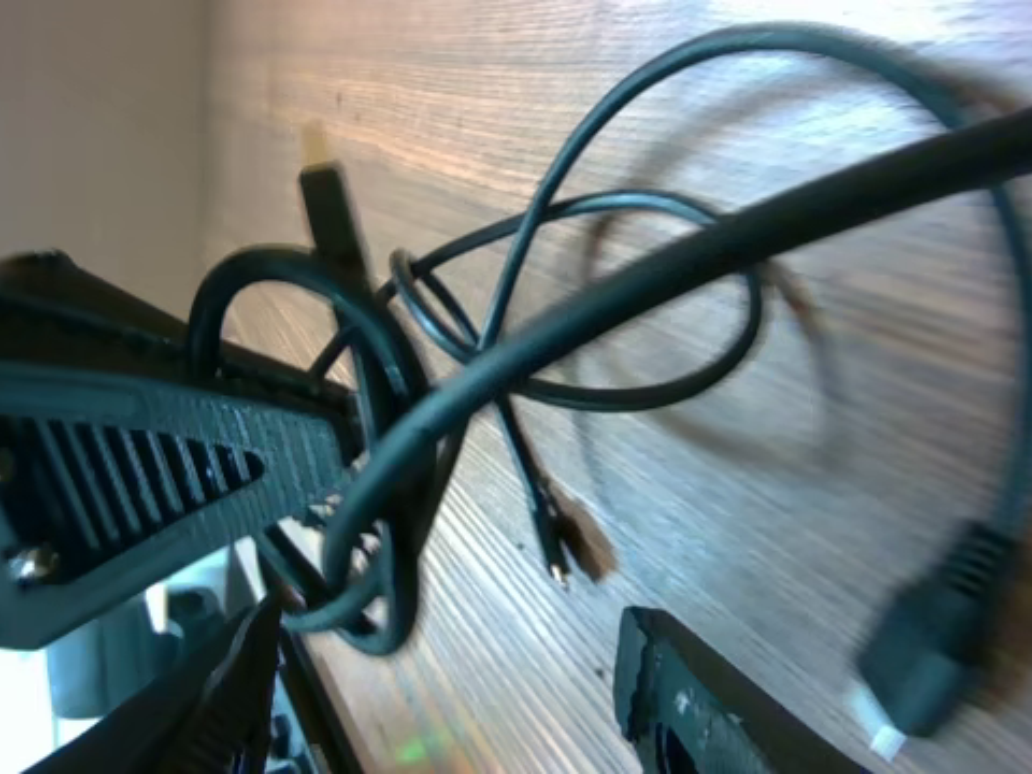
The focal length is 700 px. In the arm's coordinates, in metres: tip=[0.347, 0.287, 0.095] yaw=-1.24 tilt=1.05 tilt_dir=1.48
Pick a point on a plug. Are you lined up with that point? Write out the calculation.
Plug: pixel (925, 654)
Going straight down, the gripper lands at: (874, 531)
Error right in the image ≈ 0.017 m
Error up in the image ≈ -0.018 m
Image right, in the arm's axes = (cos(yaw), sin(yaw)) = (cos(-1.24), sin(-1.24)) = (0.325, -0.946)
Image up, in the arm's axes = (-sin(yaw), cos(yaw)) = (0.946, 0.325)
Move = error right × image right + error up × image up = 0.017 × (0.325, -0.946) + (-0.018) × (0.946, 0.325) = (-0.012, -0.022) m
New position = tip + move = (0.347, 0.287) + (-0.012, -0.022) = (0.335, 0.265) m
Distance to move = √((-0.012)² + (-0.022)²) = 0.025 m
Lined up (within 0.02 m)? 0.025 ≥ 0.02, so no
